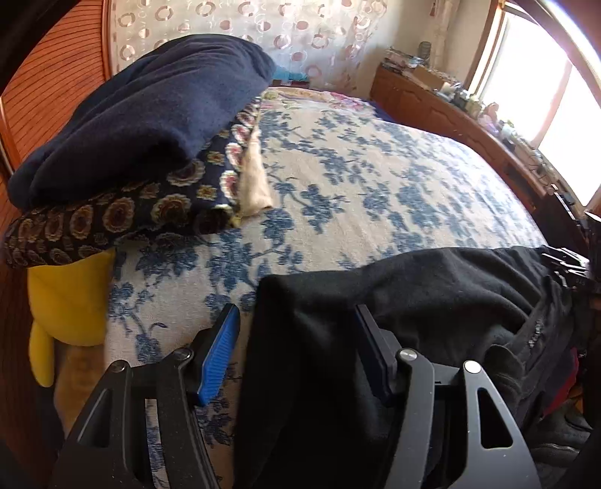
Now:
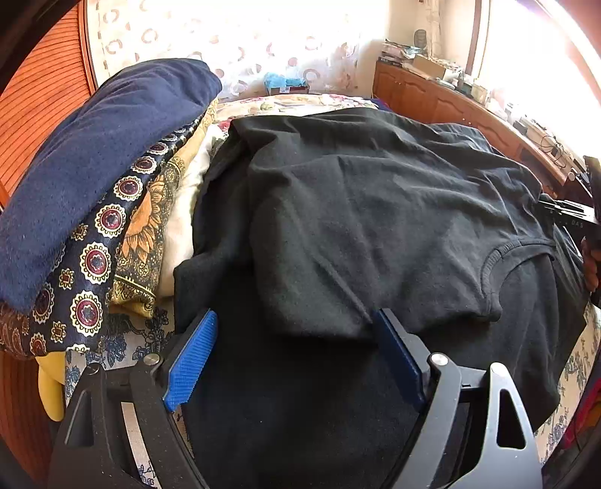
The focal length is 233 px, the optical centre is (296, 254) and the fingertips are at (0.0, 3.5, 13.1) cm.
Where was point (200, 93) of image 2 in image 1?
[265, 72]
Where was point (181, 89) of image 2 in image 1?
[252, 65]
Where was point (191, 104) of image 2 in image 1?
[261, 79]
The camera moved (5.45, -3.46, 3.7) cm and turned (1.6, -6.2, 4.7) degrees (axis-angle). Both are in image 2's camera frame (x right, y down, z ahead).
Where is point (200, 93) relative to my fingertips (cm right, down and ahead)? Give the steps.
Same point in image 1: (265, 72)
Lens distortion: too large to triangulate
Depth by eye ≈ 14.9 cm
Right of the camera ≈ -8.0 cm
Down from the camera ≈ -13.5 cm
Offset = (right, down, depth) - fingertips = (-8.0, -13.5, 14.9) - (0.0, 3.5, 13.1) = (-8.0, -17.0, 1.8) cm
Between the fingers? no
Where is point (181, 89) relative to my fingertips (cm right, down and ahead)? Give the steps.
Same point in image 1: (252, 65)
Lens distortion: too large to triangulate
Depth by eye ≈ 13.6 cm
Right of the camera ≈ -9.2 cm
Down from the camera ≈ -13.3 cm
Offset = (right, down, depth) - fingertips = (-9.2, -13.3, 13.6) - (0.0, 3.5, 13.1) = (-9.2, -16.8, 0.5) cm
Between the fingers? no
